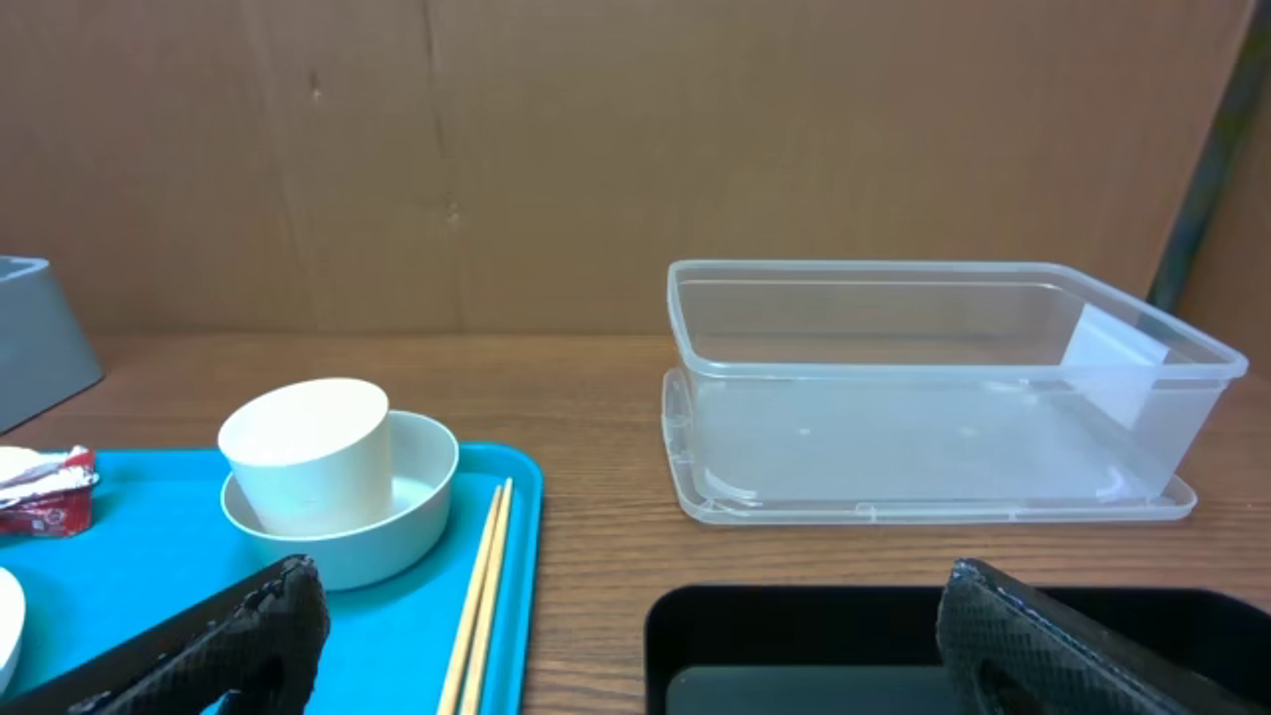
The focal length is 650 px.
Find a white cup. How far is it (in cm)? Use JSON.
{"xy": [302, 439], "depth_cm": 31.3}
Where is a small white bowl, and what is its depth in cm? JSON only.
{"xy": [364, 555], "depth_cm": 32.2}
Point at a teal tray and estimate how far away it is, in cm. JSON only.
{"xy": [108, 578], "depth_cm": 34.0}
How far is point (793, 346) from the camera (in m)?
0.519
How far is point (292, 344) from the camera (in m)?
0.620
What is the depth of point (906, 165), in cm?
57.2
